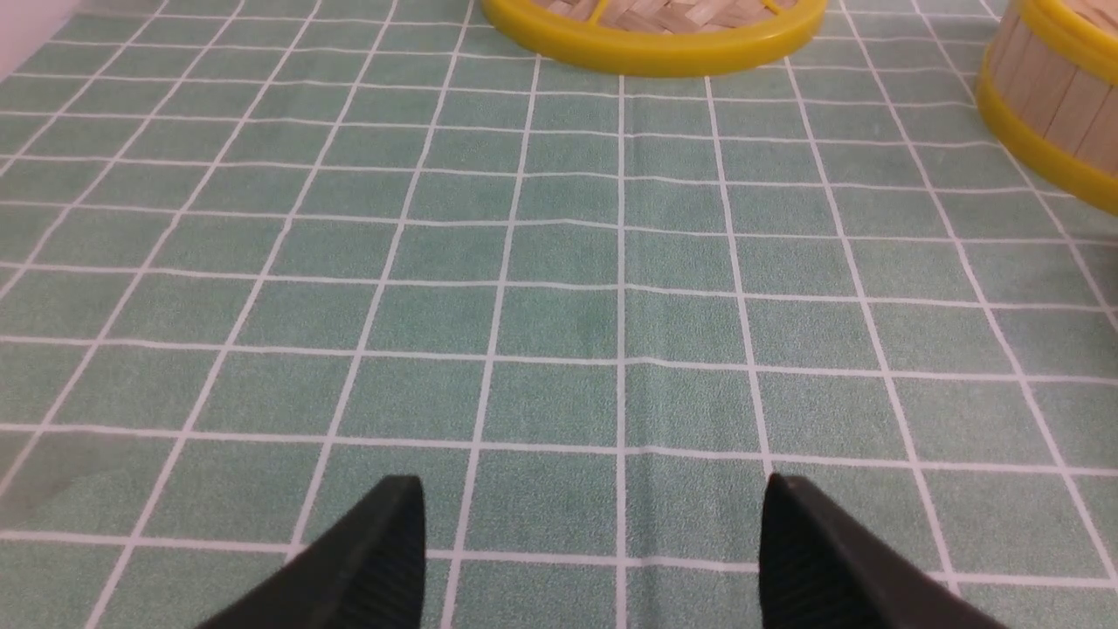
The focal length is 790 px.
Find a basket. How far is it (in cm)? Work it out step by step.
Pixel: (646, 38)
Edges: (512, 38), (810, 38)
Span in pixels = 810 - 512 = 298 px
Physical span ≈ 18.1 cm
Depth = focal length · physical span / span in pixels = 790 · 18.1 / 298 = 48.0 cm
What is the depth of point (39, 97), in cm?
42.6
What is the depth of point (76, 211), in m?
0.36
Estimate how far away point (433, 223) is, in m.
0.36
